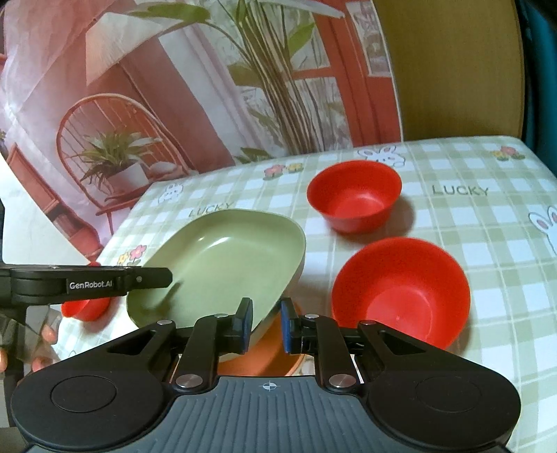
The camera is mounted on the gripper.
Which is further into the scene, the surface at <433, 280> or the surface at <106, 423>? I'd go with the surface at <433, 280>.
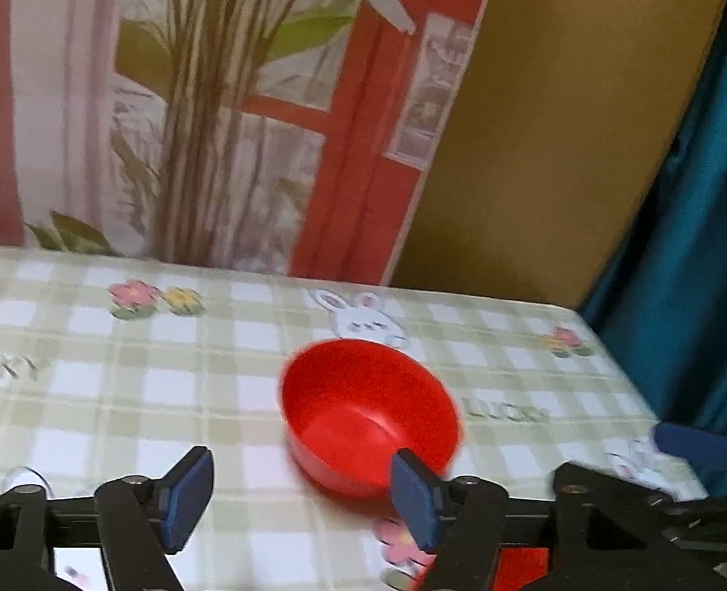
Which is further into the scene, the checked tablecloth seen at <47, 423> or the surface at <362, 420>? I'd go with the surface at <362, 420>.
